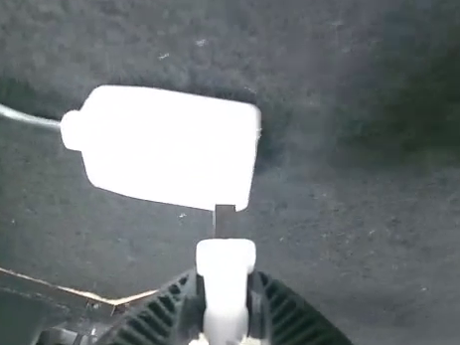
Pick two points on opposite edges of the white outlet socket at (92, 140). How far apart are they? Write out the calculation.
True span: about 2.8 cm
Edge pixels: (87, 177), (102, 85)
Apparent span = sqrt((102 - 87)^2 + (177 - 85)^2) = 93 px
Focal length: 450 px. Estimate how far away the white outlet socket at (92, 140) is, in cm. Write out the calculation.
Depth = focal length * true span / apparent span = 450 * 2.8 / 93 = 13.5 cm
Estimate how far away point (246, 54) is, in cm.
12.1
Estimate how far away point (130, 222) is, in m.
0.182
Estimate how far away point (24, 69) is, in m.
0.132
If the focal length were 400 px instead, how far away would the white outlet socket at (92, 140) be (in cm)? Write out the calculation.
Depth = focal length * true span / apparent span = 400 * 2.8 / 93 = 12.0 cm
